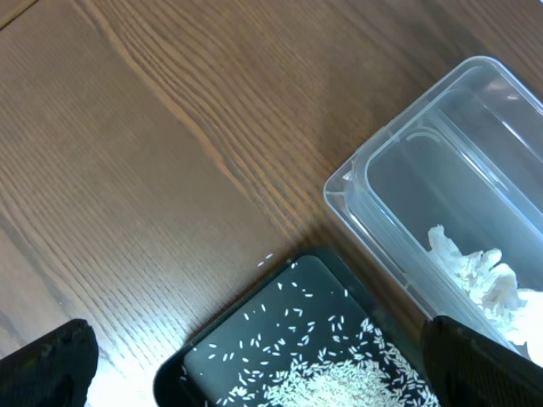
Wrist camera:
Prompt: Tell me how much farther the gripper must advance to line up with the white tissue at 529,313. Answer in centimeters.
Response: Approx. 15.9 centimeters.

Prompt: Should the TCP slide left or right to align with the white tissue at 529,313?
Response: Right.

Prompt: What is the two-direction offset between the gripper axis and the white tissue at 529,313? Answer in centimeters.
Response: Right 22.2 centimeters / down 13.6 centimeters.

